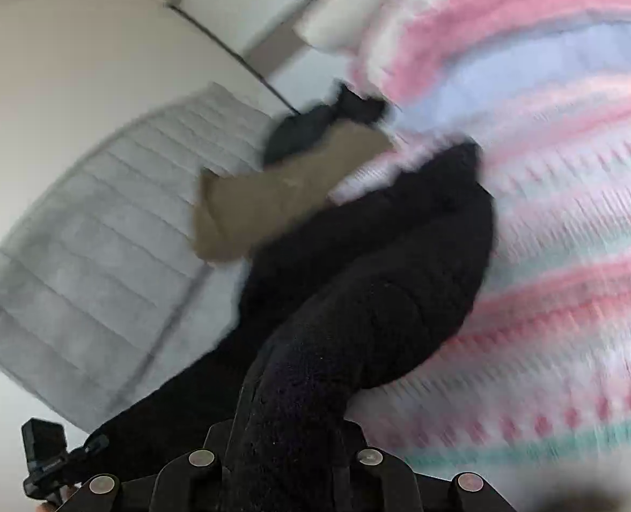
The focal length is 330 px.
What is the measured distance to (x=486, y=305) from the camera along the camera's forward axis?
12.99 inches

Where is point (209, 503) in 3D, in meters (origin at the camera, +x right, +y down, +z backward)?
(-0.025, 0.060, -0.061)

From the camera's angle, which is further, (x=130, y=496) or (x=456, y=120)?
(x=456, y=120)

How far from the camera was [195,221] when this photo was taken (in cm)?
89.1

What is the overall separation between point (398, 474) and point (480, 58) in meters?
0.695

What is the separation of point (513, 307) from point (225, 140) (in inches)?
57.58

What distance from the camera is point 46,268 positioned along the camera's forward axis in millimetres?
720

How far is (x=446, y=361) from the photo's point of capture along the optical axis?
0.312 m

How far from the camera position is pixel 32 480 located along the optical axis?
0.222 metres

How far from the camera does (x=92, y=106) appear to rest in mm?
1121

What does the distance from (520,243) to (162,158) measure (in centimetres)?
124.4

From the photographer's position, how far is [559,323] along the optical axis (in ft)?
0.833

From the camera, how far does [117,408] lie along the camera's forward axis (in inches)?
26.32

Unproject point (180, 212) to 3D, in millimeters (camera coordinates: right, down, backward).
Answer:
(-470, -165, -1095)

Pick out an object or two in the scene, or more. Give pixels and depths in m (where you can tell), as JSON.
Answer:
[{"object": "patterned knit blanket", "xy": [596, 265]}, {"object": "grey quilted headboard", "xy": [113, 265], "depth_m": 0.850}, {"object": "brown cushion", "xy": [274, 212], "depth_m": 0.860}]

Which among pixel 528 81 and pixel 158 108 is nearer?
pixel 528 81

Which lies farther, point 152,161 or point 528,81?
point 152,161

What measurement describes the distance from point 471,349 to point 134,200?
1.088 m
